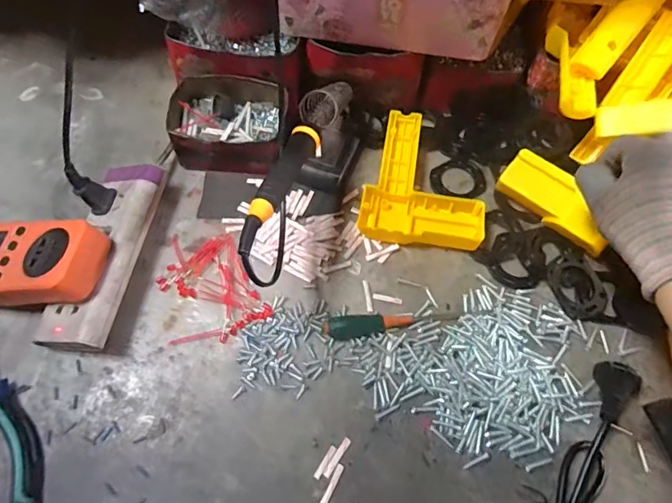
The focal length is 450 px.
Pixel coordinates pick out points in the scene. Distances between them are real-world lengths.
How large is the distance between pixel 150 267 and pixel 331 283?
6.62 inches

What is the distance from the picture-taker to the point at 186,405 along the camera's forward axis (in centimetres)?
37.0

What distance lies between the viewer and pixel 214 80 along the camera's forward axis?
46.6cm

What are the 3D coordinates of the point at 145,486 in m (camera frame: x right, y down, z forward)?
(-0.141, 0.172, 0.346)

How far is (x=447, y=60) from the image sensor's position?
1.536 ft

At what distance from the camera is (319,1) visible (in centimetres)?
39.7

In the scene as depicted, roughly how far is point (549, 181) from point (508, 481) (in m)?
0.266

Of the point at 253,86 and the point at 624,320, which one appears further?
the point at 253,86

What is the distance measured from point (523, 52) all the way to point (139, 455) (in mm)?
522

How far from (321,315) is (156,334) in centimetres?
14.3

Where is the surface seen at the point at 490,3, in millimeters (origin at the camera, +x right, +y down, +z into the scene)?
(134, -217, 378)

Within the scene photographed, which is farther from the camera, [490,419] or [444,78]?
[444,78]

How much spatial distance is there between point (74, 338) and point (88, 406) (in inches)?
2.30

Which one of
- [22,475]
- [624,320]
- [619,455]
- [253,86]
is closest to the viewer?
[22,475]

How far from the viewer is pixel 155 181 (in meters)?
0.419

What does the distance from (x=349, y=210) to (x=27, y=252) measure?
278 millimetres

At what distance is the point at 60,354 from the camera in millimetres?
382

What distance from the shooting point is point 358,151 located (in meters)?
0.482

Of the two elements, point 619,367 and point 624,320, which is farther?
point 624,320

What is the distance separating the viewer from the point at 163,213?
441 millimetres

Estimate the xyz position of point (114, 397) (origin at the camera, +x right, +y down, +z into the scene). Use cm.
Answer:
(-17.8, 11.7, 37.2)

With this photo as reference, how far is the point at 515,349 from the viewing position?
0.390 meters

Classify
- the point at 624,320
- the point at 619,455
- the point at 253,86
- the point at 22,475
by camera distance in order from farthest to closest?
the point at 253,86 > the point at 624,320 > the point at 619,455 > the point at 22,475
